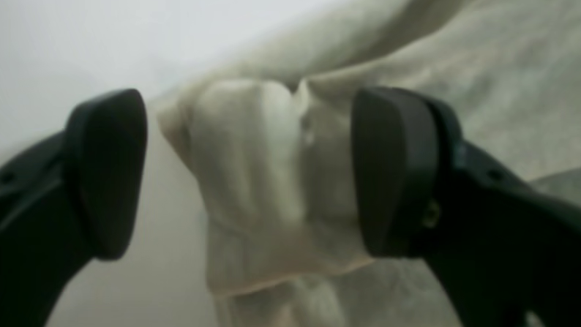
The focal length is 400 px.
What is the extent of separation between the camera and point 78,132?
77 millimetres

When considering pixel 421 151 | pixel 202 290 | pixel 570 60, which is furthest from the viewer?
pixel 202 290

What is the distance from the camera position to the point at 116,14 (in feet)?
0.476

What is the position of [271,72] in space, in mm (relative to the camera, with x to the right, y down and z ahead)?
(-7, -32, 139)

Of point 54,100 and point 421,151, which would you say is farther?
point 54,100

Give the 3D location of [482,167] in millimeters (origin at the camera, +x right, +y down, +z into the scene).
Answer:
(36, 1, 79)

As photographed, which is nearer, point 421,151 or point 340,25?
point 421,151

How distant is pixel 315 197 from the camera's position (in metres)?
0.121

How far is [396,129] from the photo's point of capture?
8.3 cm

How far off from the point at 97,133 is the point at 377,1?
101 mm

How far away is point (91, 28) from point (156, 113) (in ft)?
0.140

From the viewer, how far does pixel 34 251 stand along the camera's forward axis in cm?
7.0

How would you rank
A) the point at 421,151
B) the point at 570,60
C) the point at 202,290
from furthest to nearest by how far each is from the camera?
the point at 202,290 → the point at 570,60 → the point at 421,151

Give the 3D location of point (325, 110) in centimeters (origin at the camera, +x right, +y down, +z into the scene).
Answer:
(1.0, -1.7, 12.2)

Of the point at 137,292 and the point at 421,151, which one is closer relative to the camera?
the point at 421,151

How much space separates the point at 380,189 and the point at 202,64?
0.291ft

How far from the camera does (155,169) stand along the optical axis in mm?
158

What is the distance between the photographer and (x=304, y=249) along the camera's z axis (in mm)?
121

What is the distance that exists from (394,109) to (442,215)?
0.078ft

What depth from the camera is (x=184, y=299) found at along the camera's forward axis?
171mm

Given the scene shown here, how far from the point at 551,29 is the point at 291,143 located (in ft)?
0.275

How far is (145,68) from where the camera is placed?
0.487 ft

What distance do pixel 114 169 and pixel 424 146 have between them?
69 mm
